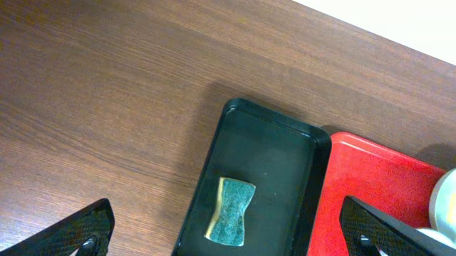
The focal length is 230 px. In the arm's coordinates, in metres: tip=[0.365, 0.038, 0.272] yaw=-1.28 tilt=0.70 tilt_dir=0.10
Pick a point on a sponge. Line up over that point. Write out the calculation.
Sponge: pixel (225, 232)
Spot straight below the gripper: (199, 189)
Error right in the image ≈ 0.039 m
Error up in the image ≈ -0.060 m
Image right, in the arm's axes = (cos(yaw), sin(yaw)) = (cos(-1.28), sin(-1.28)) = (0.287, -0.958)
Image up, in the arm's axes = (-sin(yaw), cos(yaw)) = (0.958, 0.287)
Move = error right × image right + error up × image up = 0.039 × (0.287, -0.958) + (-0.060) × (0.958, 0.287) = (-0.046, -0.055) m
Target = tip + move = (0.365, 0.038) + (-0.046, -0.055) = (0.319, -0.017) m
Distance to move = √((-0.046)² + (-0.055)²) = 0.072 m
Lined up already (within 0.02 m)? 0.072 ≥ 0.02, so no
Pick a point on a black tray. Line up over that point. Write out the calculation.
Black tray: pixel (269, 150)
Spot straight below the gripper: (199, 189)
Error right in the image ≈ 0.117 m
Error up in the image ≈ 0.066 m
Image right, in the arm's axes = (cos(yaw), sin(yaw)) = (cos(-1.28), sin(-1.28)) = (0.287, -0.958)
Image up, in the arm's axes = (-sin(yaw), cos(yaw)) = (0.958, 0.287)
Move = error right × image right + error up × image up = 0.117 × (0.287, -0.958) + 0.066 × (0.958, 0.287) = (0.097, -0.093) m
Target = tip + move = (0.365, 0.038) + (0.097, -0.093) = (0.462, -0.055) m
Distance to move = √(0.097² + (-0.093)²) = 0.134 m
Lined up already (within 0.02 m)? 0.134 ≥ 0.02, so no
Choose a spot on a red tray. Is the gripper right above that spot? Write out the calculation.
Red tray: pixel (372, 173)
Spot straight below the gripper: (199, 189)
Error right in the image ≈ 0.316 m
Error up in the image ≈ 0.030 m
Image right, in the arm's axes = (cos(yaw), sin(yaw)) = (cos(-1.28), sin(-1.28)) = (0.287, -0.958)
Image up, in the arm's axes = (-sin(yaw), cos(yaw)) = (0.958, 0.287)
Move = error right × image right + error up × image up = 0.316 × (0.287, -0.958) + 0.030 × (0.958, 0.287) = (0.119, -0.294) m
Target = tip + move = (0.365, 0.038) + (0.119, -0.294) = (0.484, -0.256) m
Distance to move = √(0.119² + (-0.294)²) = 0.317 m
Lined up (within 0.02 m)? 0.317 ≥ 0.02, so no
